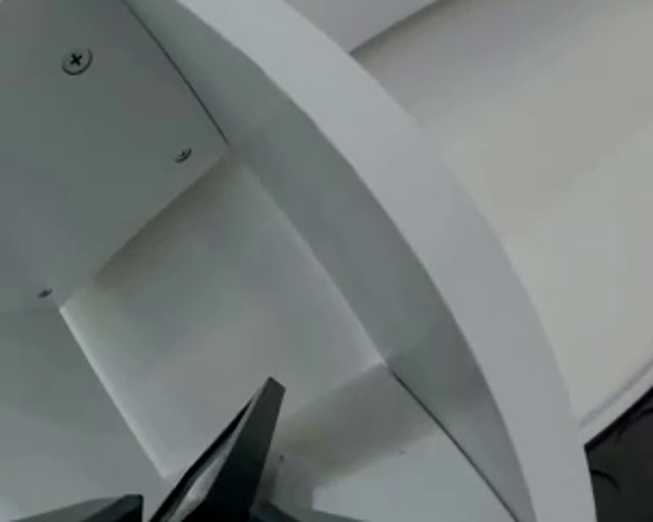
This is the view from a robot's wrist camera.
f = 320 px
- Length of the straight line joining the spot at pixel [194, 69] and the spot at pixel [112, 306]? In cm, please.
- Looks like 25.0cm.
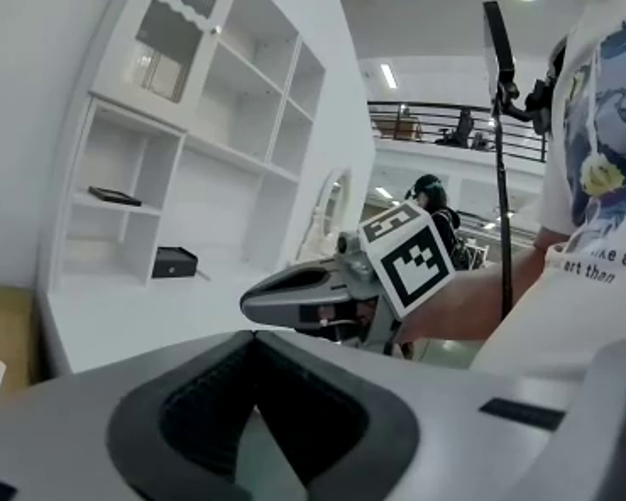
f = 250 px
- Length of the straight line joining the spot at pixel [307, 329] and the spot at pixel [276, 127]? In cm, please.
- Looks like 92.1cm.
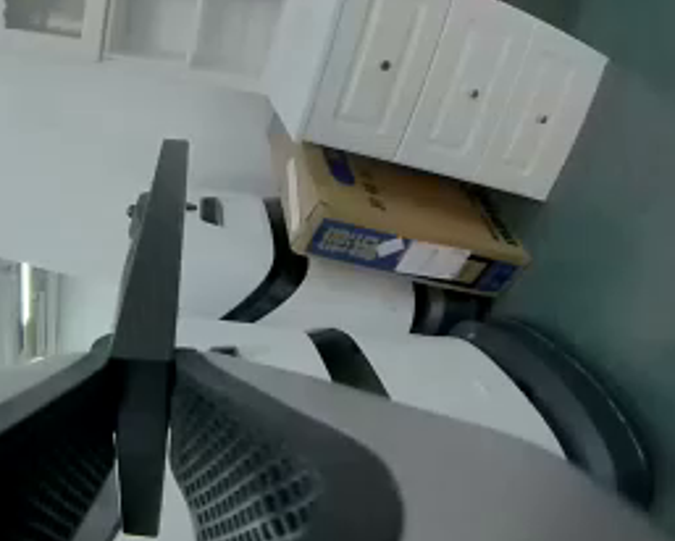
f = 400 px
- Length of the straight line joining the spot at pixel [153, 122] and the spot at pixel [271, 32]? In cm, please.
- Looks like 51.5cm.
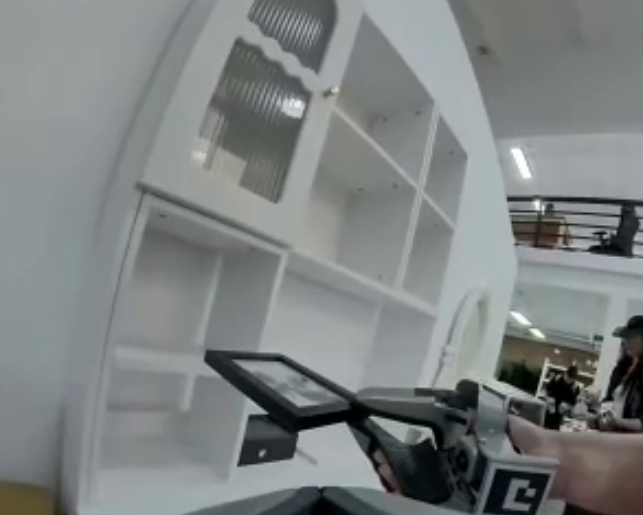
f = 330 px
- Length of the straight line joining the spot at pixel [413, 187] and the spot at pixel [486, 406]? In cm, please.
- Looks like 77.7cm.
